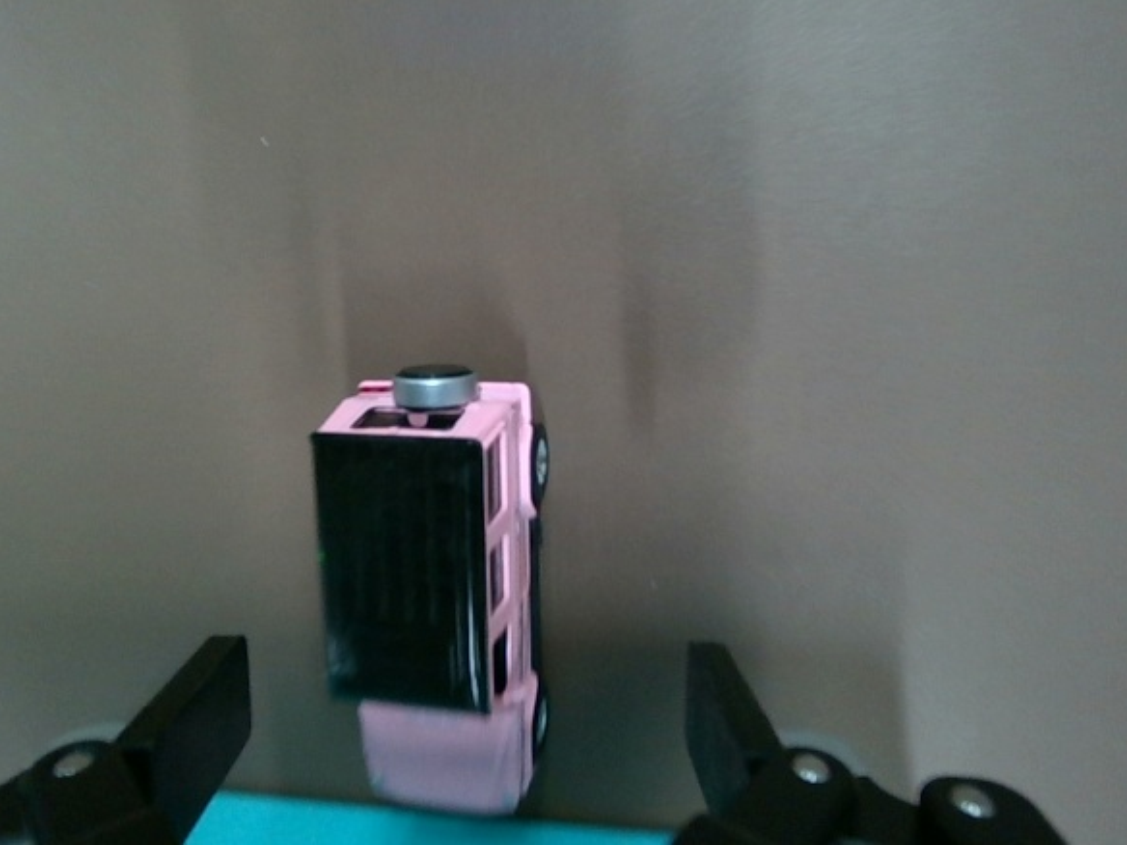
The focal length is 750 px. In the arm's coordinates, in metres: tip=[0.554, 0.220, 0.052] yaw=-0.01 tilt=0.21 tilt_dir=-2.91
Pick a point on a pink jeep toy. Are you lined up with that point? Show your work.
Pink jeep toy: pixel (431, 460)
Going straight down, the gripper lands at: (476, 653)
Offset right in the picture ≈ -0.008 m
Offset up in the picture ≈ 0.045 m
Picture right, in the arm's axes = (cos(yaw), sin(yaw)) = (cos(-0.01), sin(-0.01)) = (1.000, -0.010)
Picture up, in the arm's axes = (-sin(yaw), cos(yaw)) = (0.010, 1.000)
Move = offset right · picture right + offset up · picture up = -0.008 · (1.000, -0.010) + 0.045 · (0.010, 1.000) = (-0.008, 0.045) m
Target = tip + move = (0.554, 0.220) + (-0.008, 0.045) = (0.546, 0.265) m
Distance to move = √((-0.008)² + 0.045²) = 0.046 m
Lined up (within 0.02 m)? 0.046 ≥ 0.02, so no
